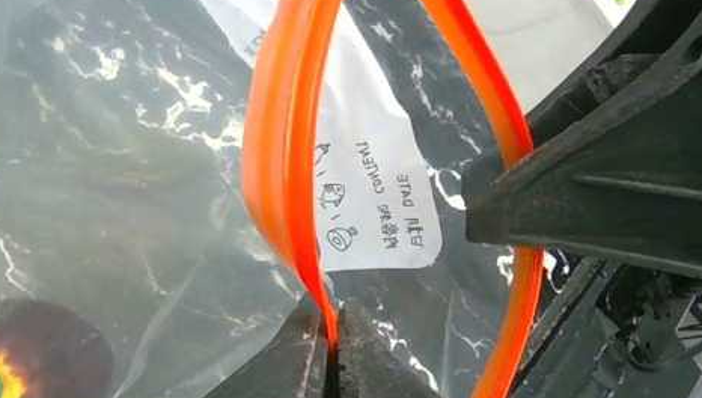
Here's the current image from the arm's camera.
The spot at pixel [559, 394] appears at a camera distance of 46.7 centimetres.
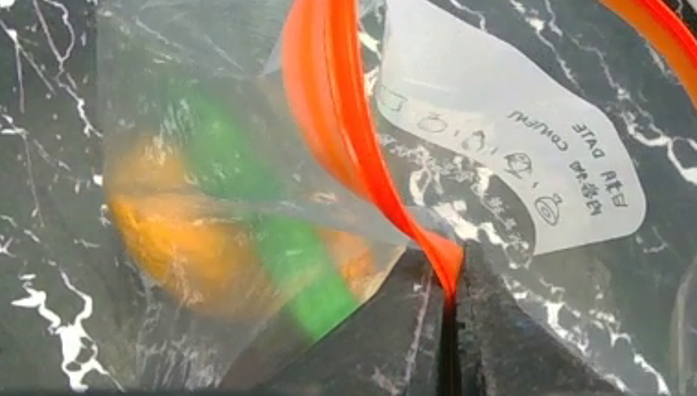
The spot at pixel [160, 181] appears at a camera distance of 38.5 centimetres.
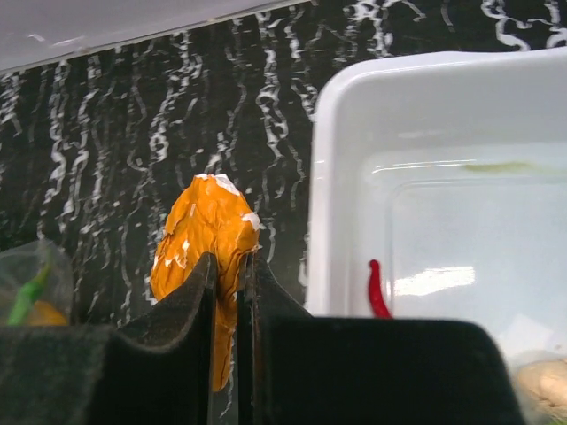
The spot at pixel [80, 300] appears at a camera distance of 47.8 centimetres.
